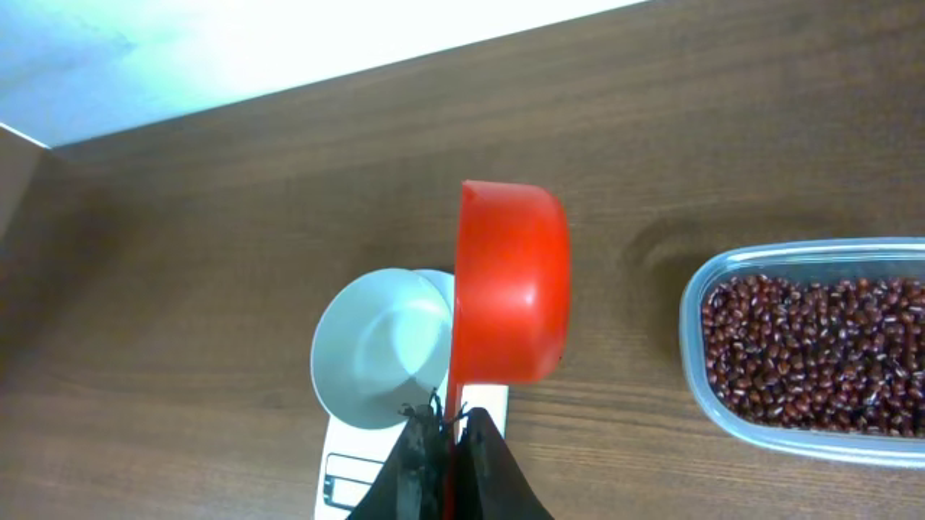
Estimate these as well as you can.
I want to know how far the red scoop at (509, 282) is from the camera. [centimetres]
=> 9.2
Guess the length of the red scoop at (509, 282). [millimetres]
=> 43
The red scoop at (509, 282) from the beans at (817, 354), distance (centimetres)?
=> 27.3
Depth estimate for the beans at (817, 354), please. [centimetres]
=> 27.1
